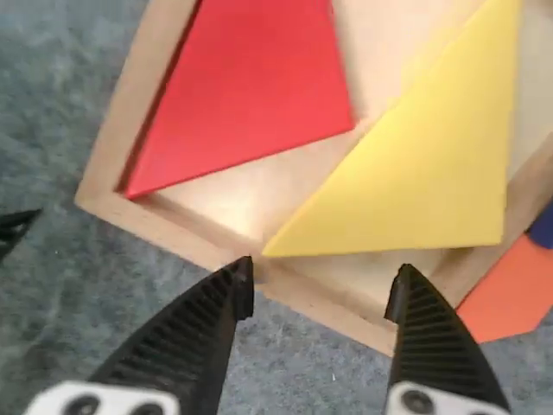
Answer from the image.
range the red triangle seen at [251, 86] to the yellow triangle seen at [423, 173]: 5 cm
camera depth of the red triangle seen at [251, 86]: 11 cm
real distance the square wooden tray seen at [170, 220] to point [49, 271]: 5 cm
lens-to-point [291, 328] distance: 15 cm
